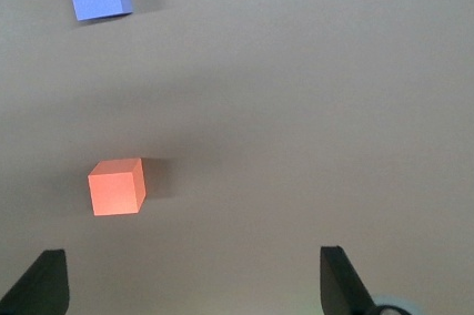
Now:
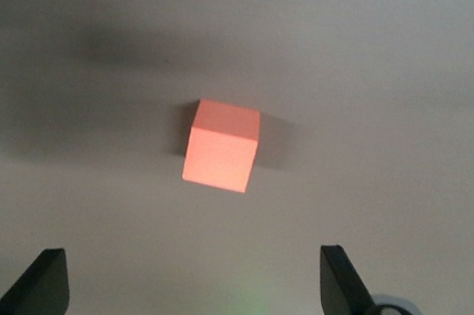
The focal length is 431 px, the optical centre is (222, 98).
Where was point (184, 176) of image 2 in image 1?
[95, 213]
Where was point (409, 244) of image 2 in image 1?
[287, 226]
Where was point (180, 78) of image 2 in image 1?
[83, 150]
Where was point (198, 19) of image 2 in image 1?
[81, 108]
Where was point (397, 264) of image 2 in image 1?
[289, 246]
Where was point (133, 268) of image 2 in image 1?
out of view
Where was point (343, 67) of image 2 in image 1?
[181, 110]
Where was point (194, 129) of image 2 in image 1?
[90, 176]
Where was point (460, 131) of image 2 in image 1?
[275, 129]
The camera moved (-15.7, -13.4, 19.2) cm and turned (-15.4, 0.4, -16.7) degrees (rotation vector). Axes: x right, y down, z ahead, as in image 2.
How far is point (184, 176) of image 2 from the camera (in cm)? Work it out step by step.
Same point in image 1: (95, 213)
Lens distortion: small
Corrected for the turn = (95, 213) rotated by (15.4, -0.4, 16.7) degrees = (84, 56)
Shift in y = 56 - 176 = -120 px
Pixels from centre = 56 - 98 = -42 px
Depth = (focal length × move down - pixels from centre × move ahead) / shift = (431 × (-13.4) - (-42) × 19.2) / (-120) = (-5775.4 - (-806.4)) / (-120) = -4969 / (-120) = 41.4 cm
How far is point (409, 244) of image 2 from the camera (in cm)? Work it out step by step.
Same point in image 1: (287, 226)
Lens distortion: small
Corrected for the turn = (287, 226) rotated by (15.4, -0.4, 16.7) degrees = (260, 120)
Shift in x = 260 - 409 = -149 px
Pixels from centre = 260 - 222 = 38 px
Depth = (focal length × move right - pixels from centre × move ahead) / shift = (431 × (-15.7) - 38 × 19.2) / (-149) = (-6766.7 - 729.6) / (-149) = -7496.3 / (-149) = 50.3 cm
